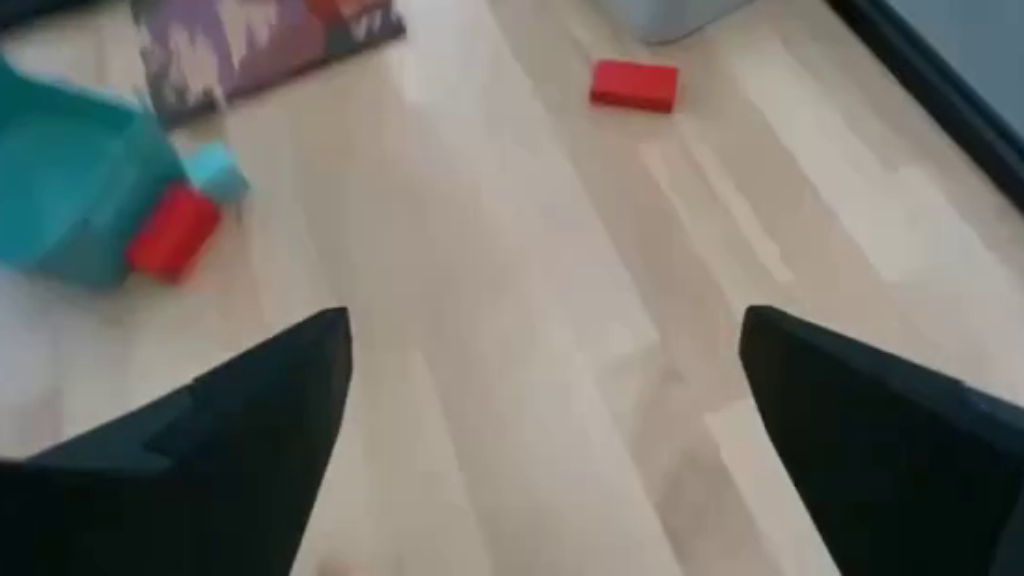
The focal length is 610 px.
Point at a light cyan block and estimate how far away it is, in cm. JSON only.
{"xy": [215, 172], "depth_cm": 42.4}
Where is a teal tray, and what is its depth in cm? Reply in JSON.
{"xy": [13, 166], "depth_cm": 47.3}
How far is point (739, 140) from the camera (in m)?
0.427
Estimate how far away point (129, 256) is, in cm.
40.2
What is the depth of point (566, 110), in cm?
45.2
